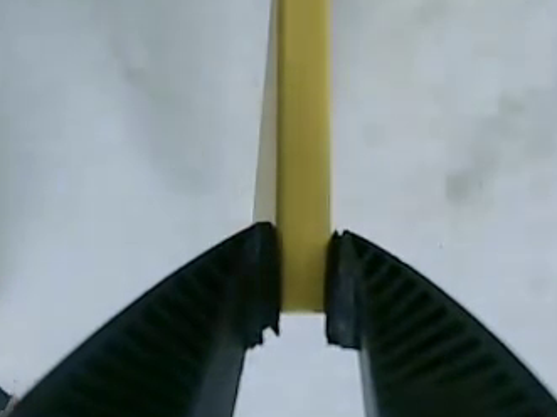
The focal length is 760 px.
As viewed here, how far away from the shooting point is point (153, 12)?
0.574ft

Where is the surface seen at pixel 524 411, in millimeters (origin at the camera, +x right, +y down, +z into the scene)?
(28, 23, 88)

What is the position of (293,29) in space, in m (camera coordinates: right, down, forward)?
(0.003, -0.032, 0.134)

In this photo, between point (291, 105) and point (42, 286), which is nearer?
point (291, 105)

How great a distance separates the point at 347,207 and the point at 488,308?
49mm

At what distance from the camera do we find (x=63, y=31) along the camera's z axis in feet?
0.591

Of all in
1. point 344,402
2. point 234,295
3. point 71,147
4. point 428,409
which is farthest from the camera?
point 344,402

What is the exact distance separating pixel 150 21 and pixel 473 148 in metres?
0.083

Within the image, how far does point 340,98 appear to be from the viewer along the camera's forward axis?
18.0cm

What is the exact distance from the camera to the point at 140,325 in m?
0.107

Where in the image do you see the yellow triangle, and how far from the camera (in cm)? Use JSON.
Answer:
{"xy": [305, 91], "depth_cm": 13.3}

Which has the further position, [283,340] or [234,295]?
[283,340]

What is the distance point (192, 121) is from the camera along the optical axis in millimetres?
188

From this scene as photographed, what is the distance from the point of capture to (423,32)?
17.0 centimetres

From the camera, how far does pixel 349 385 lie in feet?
0.739

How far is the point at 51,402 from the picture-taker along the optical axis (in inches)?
3.71

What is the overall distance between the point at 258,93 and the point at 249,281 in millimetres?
73

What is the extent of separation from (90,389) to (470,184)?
0.119 metres
